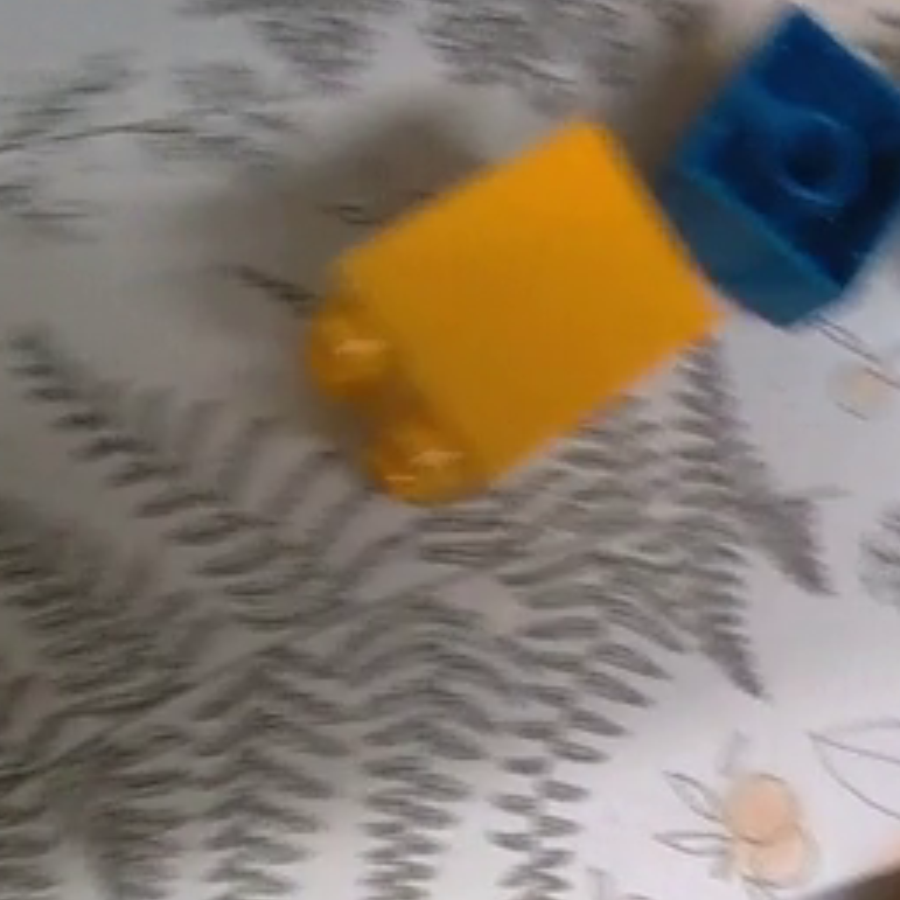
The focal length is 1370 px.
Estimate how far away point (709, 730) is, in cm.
20.2
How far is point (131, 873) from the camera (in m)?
0.175
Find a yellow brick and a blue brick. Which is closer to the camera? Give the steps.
Yellow brick: pixel (506, 309), depth ≈ 16.5 cm
Blue brick: pixel (810, 152), depth ≈ 19.4 cm
Compare the depths: 16.5 < 19.4
Closer to the camera: yellow brick
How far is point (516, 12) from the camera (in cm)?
20.3
